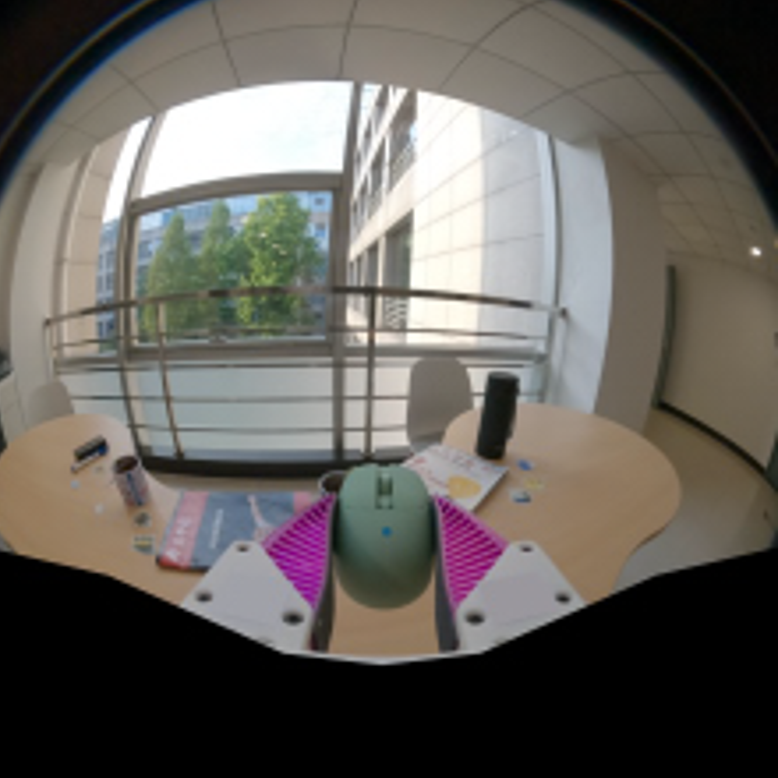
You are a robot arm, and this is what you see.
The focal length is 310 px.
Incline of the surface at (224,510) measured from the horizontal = 1 deg
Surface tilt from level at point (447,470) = 1 deg
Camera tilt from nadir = 72 deg
